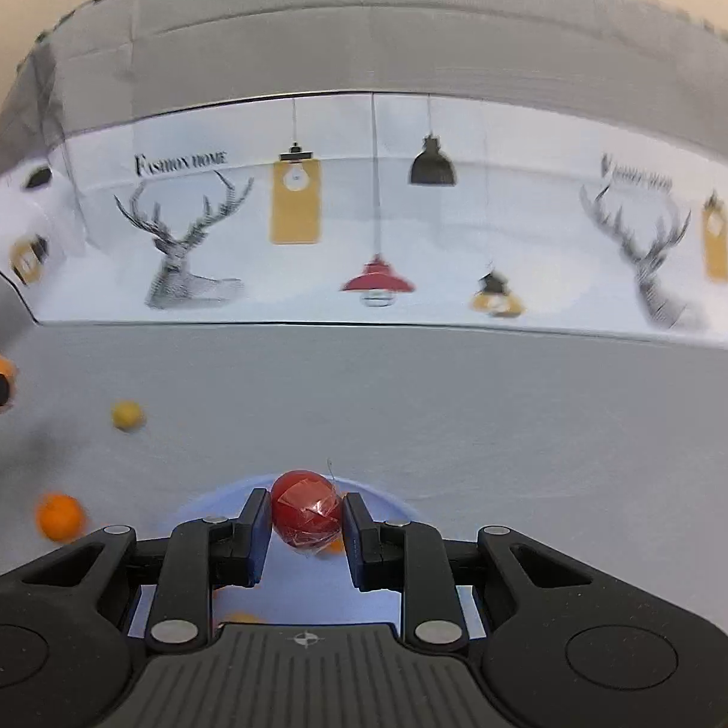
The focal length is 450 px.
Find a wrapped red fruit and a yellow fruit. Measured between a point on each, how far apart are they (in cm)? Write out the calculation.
Wrapped red fruit: at (306, 515), depth ~ 13.8 cm
Yellow fruit: at (127, 415), depth ~ 37.0 cm
Difference across the image ~ 15.9 cm
Depth difference = 37.0 - 13.8 = 23.2 cm
Total distance = sqrt(difference across the image**2 + depth difference**2) = sqrt(15.9**2 + 23.2**2) = 28.1 cm
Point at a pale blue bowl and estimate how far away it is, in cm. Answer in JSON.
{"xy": [384, 505], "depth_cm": 28.0}
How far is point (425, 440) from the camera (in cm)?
34.5
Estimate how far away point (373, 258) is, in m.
0.51
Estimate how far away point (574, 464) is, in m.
0.31
